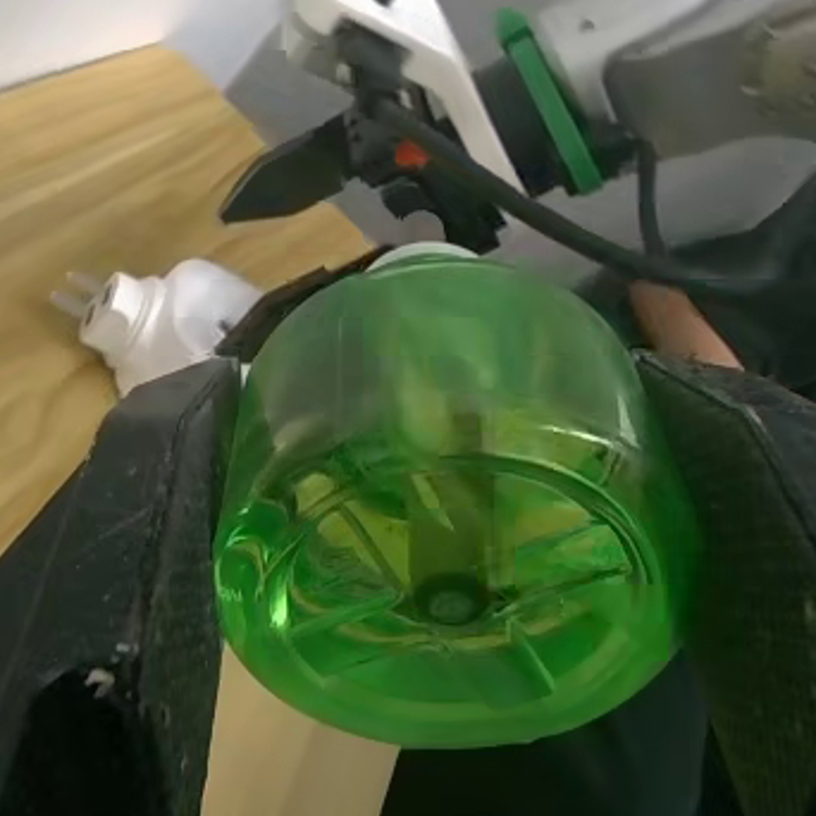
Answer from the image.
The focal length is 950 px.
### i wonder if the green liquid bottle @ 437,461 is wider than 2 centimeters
Yes.

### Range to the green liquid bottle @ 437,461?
7.7 centimeters.

